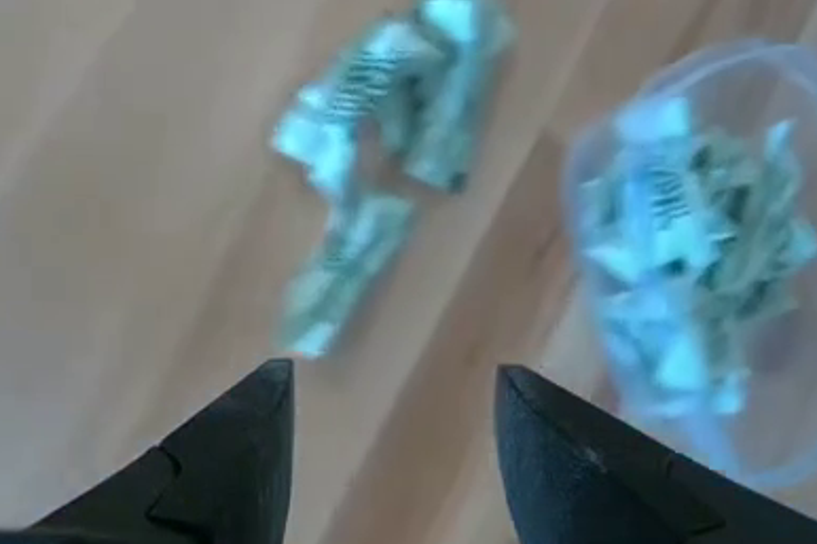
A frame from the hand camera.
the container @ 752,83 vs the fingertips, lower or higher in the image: higher
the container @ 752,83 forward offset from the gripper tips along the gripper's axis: 19.6 centimeters
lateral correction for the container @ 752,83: right
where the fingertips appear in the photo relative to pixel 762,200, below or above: below
